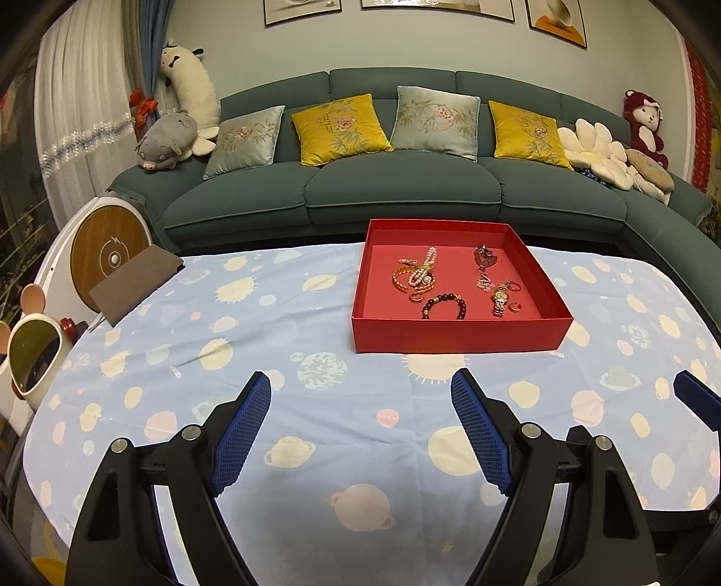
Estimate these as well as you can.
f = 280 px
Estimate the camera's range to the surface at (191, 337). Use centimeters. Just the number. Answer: 32.7
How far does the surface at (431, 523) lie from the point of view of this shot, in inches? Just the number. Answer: 6.1
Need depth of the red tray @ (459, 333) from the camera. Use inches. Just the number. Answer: 10.3
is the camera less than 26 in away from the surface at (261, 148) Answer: no
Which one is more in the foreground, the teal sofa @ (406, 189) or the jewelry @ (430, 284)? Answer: jewelry
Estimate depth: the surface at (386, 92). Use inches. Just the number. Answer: 46.5
